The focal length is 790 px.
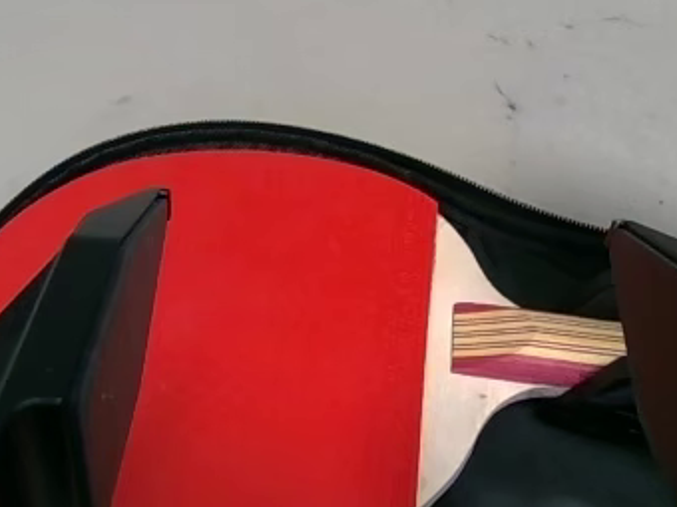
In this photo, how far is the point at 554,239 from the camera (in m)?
0.274

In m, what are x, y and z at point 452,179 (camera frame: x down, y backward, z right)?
(-0.027, -0.283, 0.041)

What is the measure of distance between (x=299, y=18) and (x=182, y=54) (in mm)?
60

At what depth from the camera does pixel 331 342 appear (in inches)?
9.20

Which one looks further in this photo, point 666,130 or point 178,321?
point 666,130

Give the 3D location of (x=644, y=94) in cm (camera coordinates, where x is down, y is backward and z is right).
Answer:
(-7.0, -34.3, 13.4)

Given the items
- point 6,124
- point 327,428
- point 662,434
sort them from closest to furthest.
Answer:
point 662,434 → point 327,428 → point 6,124

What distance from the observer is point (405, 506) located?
0.207 m

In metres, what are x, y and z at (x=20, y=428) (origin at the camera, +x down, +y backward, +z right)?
(0.017, -0.079, -0.031)

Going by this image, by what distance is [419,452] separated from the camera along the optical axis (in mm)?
216

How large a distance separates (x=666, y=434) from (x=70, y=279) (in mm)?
80

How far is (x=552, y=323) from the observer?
23.7 cm

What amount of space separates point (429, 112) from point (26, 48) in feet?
0.578

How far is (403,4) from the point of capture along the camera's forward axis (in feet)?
1.231

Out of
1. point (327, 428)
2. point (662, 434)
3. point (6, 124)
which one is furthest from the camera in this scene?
point (6, 124)

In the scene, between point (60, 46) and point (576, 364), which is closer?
point (576, 364)

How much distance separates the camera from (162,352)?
8.94 inches

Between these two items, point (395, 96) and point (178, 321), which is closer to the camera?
point (178, 321)

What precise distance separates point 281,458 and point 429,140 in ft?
0.500

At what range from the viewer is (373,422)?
0.220 metres

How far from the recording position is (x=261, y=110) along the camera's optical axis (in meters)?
0.319

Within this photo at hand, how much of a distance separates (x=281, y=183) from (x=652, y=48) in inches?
8.09

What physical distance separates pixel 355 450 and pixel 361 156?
0.112 meters
